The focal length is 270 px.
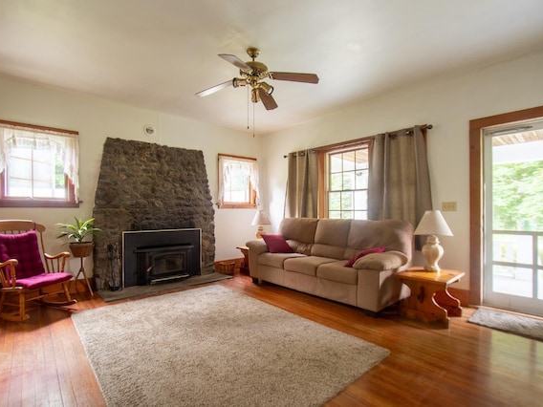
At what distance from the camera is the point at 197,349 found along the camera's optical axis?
234cm

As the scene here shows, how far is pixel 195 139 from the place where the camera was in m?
5.18

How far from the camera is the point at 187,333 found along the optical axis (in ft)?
8.63

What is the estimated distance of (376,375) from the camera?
75.3 inches

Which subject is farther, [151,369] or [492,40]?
[492,40]

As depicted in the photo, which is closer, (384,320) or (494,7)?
(494,7)

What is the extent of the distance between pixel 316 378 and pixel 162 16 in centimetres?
311

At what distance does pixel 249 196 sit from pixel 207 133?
156 centimetres

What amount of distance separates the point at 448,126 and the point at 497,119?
19.6 inches

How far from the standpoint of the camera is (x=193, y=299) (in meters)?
3.66

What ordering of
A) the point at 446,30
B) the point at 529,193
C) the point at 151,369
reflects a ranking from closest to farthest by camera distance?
the point at 151,369
the point at 446,30
the point at 529,193

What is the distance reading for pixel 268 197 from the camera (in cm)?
609

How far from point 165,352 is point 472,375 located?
2329 mm

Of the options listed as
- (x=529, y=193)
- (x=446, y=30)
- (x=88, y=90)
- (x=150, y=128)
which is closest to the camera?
(x=446, y=30)

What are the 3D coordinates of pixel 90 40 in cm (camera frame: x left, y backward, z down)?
(176, -271, -158)

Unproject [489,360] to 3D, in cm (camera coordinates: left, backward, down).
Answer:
(-169, -208, 122)

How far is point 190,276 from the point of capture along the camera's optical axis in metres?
4.80

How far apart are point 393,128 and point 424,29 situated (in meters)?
1.63

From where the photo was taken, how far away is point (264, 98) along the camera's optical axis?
2990 mm

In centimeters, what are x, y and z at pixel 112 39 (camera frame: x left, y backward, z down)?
(154, -270, -159)

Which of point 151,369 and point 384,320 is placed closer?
point 151,369

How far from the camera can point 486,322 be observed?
8.99 feet

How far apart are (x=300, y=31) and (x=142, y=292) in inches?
151
